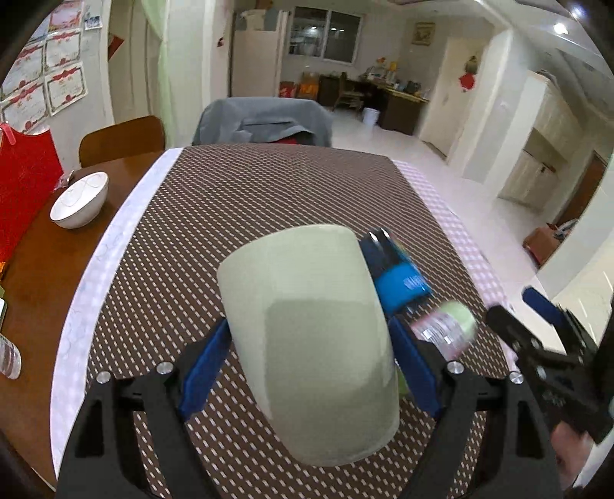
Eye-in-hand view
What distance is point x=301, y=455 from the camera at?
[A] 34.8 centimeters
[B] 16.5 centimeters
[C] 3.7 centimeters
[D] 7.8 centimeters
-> [D] 7.8 centimeters
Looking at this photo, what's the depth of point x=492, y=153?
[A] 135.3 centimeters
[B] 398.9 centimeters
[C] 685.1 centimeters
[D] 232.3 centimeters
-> [D] 232.3 centimeters
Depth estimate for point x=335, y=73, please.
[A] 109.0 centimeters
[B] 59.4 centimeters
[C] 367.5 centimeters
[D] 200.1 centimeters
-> [C] 367.5 centimeters
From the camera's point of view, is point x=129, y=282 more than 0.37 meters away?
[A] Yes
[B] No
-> [B] No
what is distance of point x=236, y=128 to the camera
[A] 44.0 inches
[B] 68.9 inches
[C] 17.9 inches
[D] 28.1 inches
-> [D] 28.1 inches
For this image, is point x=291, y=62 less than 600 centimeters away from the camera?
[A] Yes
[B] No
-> [A] Yes
